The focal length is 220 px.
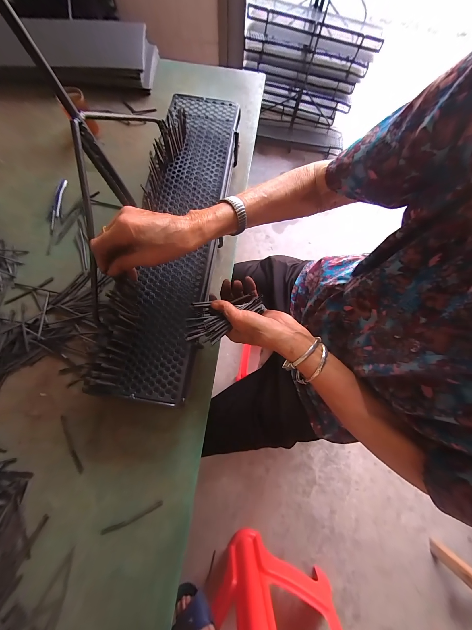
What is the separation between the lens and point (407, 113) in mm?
211

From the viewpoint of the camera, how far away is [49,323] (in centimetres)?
41.4

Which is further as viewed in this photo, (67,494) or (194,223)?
(67,494)

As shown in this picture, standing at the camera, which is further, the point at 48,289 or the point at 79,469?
the point at 48,289

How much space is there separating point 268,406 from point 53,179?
0.713m

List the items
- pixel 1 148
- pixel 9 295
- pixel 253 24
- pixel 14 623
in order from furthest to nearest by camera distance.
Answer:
pixel 253 24 > pixel 1 148 > pixel 9 295 > pixel 14 623

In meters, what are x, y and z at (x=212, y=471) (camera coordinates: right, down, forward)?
(-0.093, 0.623, 0.877)

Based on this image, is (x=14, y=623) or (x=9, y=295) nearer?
(x=14, y=623)

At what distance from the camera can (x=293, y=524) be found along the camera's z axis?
836mm

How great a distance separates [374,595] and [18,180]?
170.6cm

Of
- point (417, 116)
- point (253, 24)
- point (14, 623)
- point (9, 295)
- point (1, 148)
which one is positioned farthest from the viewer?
point (253, 24)

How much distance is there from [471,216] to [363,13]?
5.129 feet

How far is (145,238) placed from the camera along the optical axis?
0.255 meters

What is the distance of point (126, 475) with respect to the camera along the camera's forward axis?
0.353 m

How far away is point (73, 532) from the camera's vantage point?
13.22 inches

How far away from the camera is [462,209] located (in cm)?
17.4

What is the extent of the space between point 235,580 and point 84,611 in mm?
615

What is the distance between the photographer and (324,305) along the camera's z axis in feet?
1.273

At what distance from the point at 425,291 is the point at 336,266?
0.233 metres

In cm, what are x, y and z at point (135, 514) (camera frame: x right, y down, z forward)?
(-15.7, 31.0, 34.2)

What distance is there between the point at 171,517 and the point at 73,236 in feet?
1.826

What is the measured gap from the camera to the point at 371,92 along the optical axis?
1227 mm

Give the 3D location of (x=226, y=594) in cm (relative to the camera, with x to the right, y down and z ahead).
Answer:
(-2.8, 87.9, 69.2)
